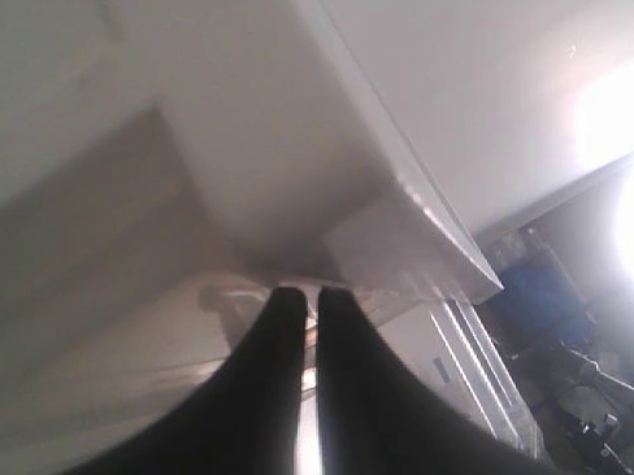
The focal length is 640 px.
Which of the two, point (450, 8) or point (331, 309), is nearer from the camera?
point (331, 309)

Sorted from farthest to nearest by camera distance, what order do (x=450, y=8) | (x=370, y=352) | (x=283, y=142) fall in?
(x=450, y=8)
(x=370, y=352)
(x=283, y=142)

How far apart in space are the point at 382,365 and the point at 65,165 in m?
0.048

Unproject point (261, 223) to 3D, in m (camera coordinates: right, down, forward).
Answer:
(-0.006, -0.001, 0.068)

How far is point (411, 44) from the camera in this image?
615mm

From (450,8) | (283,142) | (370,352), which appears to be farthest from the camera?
(450,8)

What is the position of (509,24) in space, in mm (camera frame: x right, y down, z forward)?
(210, -233, 683)

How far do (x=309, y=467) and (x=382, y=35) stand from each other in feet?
1.297

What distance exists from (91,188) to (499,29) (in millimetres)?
683

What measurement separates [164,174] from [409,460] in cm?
4.2

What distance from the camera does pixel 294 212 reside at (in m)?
0.067

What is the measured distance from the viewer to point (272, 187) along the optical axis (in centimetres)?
6.6

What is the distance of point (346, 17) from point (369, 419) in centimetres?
48.3

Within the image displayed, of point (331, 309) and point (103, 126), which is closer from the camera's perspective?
point (103, 126)

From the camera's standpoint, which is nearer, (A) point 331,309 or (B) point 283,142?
(B) point 283,142

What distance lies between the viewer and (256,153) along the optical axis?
0.220 feet

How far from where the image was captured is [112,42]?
72 mm

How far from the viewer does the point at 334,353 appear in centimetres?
9.3

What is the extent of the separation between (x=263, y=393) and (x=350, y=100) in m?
0.037

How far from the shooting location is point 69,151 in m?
0.074

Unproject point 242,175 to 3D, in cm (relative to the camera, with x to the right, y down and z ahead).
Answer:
(-0.8, -0.7, 6.7)

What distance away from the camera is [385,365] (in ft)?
0.290

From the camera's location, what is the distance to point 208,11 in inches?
2.79
